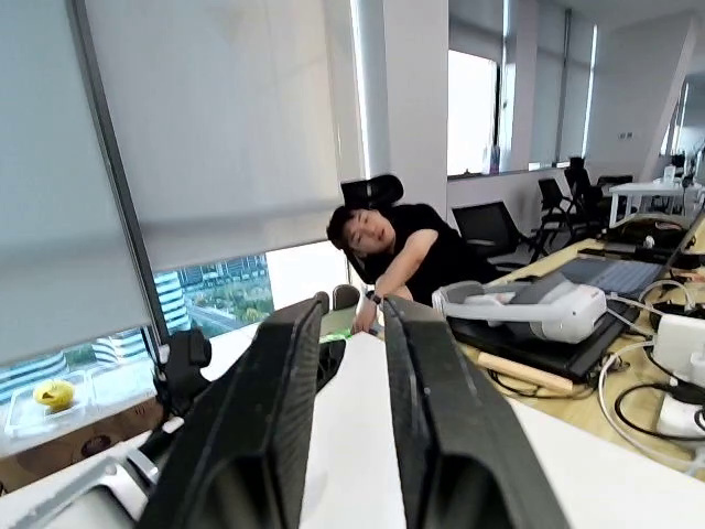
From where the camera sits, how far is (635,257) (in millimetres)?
1035

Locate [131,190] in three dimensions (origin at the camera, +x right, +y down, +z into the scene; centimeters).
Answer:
(-78.4, -33.3, 119.0)

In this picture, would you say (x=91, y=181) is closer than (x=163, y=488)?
No

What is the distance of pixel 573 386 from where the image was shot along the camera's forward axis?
504 millimetres

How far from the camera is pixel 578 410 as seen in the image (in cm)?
45.5

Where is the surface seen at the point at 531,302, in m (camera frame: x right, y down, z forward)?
(0.307, 0.032, 0.574)

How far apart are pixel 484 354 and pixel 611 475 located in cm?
24.7

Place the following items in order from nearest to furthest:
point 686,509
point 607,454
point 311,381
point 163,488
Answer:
point 163,488
point 311,381
point 686,509
point 607,454

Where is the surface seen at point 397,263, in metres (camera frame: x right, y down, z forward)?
(0.151, -0.067, 1.127)

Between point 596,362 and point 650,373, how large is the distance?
0.070m

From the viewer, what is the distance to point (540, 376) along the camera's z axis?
517 millimetres

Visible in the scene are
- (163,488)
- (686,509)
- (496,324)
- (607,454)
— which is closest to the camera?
(163,488)

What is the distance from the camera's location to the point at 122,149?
45.19 inches

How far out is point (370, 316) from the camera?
1030 millimetres

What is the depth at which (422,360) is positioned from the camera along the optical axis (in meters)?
0.066

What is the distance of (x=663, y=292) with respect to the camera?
775mm

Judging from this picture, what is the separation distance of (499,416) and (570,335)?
59.3cm

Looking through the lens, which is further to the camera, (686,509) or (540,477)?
(686,509)

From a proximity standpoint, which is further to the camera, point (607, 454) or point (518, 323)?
point (518, 323)

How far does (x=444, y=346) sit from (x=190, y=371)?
0.190 metres

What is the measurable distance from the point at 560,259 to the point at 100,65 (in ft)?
5.317

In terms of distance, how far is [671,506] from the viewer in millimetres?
311

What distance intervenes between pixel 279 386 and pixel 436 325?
0.121ft
